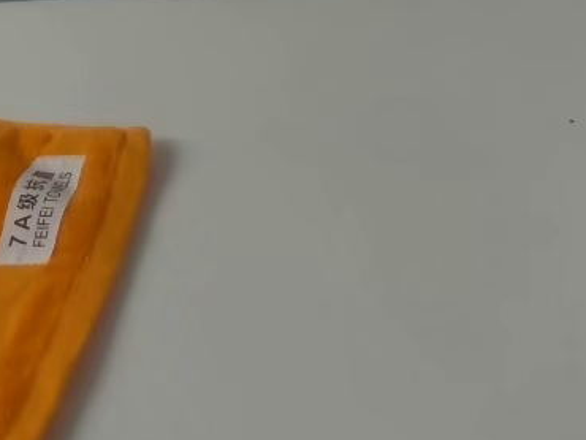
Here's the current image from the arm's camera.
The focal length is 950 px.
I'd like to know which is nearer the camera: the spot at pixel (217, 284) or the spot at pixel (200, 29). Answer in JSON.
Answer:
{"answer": "spot at pixel (217, 284)"}
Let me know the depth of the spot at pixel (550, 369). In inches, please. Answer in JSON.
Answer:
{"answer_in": 15.7}
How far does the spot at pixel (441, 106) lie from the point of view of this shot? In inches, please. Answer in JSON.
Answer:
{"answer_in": 20.8}
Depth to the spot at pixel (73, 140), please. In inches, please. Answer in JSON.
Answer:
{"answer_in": 19.8}
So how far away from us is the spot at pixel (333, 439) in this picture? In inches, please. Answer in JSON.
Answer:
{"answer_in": 14.9}
